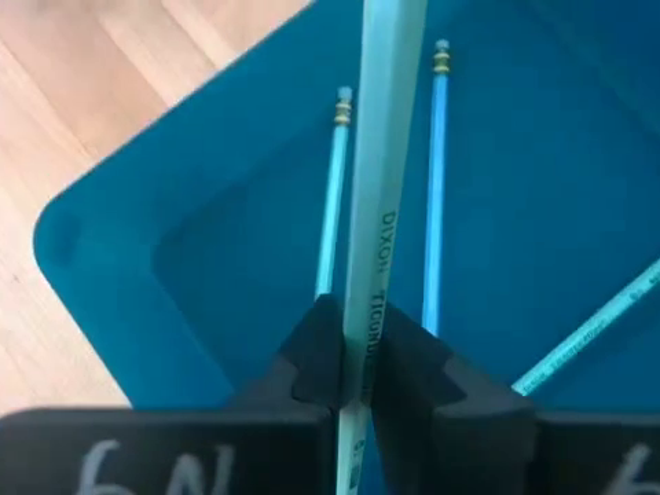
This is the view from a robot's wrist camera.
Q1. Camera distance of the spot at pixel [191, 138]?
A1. ~0.176m

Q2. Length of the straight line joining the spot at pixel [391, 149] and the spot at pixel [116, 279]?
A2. ~0.156m

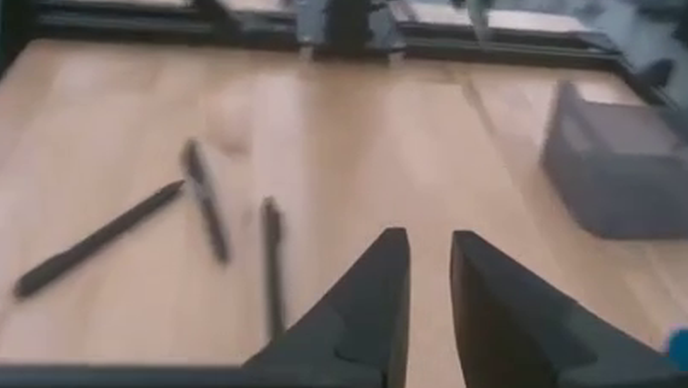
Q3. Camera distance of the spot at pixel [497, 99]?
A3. ~0.631m

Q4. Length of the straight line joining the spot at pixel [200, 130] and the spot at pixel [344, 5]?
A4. ~0.237m

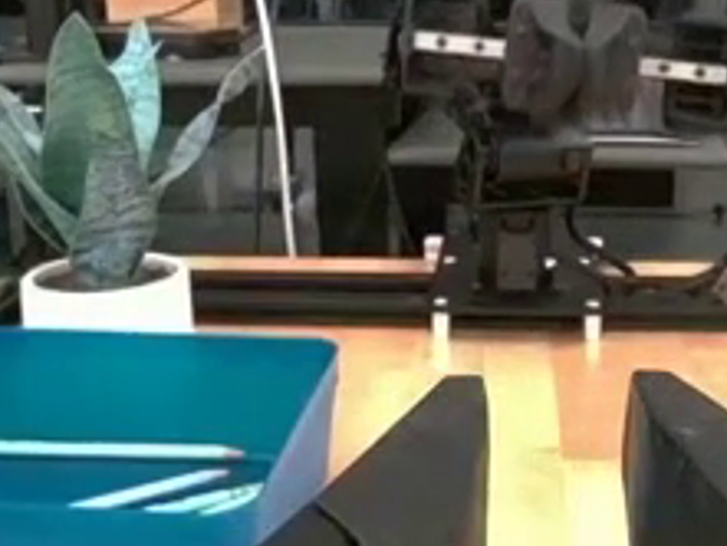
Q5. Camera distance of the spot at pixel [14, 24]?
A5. ~1.965m

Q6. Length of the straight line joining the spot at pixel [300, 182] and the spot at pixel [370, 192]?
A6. ~0.075m

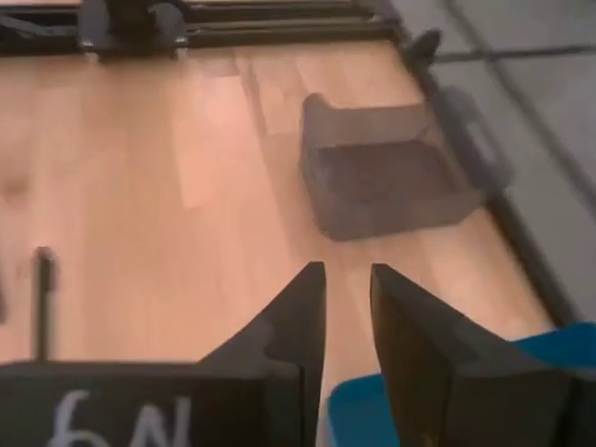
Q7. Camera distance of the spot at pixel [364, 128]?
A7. ~0.465m

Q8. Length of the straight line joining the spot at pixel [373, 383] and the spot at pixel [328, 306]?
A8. ~0.095m

